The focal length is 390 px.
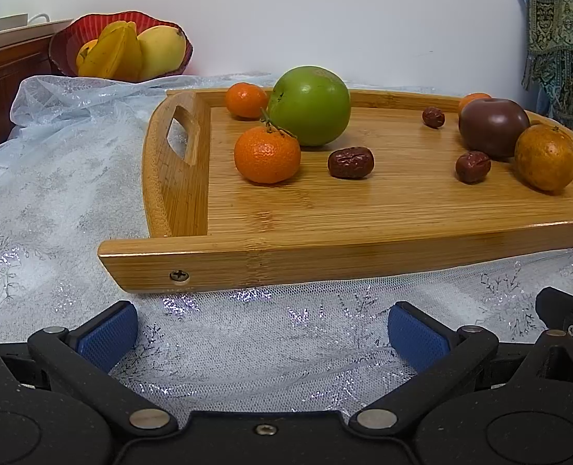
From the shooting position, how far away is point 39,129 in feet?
1.05

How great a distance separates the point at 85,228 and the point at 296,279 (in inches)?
4.92

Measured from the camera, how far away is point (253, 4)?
610mm

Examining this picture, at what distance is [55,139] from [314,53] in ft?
1.69

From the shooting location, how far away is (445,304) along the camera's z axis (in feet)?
0.56

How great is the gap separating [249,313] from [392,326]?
58 mm

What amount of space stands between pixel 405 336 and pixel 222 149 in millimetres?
199

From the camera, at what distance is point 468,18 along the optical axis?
0.65 metres

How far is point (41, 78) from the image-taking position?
34.7cm

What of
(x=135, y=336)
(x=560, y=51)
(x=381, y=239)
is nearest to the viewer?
(x=135, y=336)

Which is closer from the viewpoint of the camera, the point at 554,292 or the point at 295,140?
the point at 554,292

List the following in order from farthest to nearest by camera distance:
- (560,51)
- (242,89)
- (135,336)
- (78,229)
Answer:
(560,51)
(242,89)
(78,229)
(135,336)

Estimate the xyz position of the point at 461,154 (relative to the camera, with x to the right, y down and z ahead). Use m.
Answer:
(0.147, -0.064, 0.297)

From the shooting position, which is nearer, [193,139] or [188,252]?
[188,252]

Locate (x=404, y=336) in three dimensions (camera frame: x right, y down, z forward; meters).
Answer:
(0.041, 0.037, 0.128)

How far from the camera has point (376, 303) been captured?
16.7cm

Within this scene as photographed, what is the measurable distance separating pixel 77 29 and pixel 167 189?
518mm

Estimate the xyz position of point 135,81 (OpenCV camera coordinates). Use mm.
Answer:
(-201, -201, 461)

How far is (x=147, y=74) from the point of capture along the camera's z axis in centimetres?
46.6

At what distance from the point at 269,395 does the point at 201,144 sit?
185 mm

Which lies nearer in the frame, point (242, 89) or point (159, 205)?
point (159, 205)

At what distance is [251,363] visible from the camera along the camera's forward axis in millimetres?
140

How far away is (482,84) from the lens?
0.73m
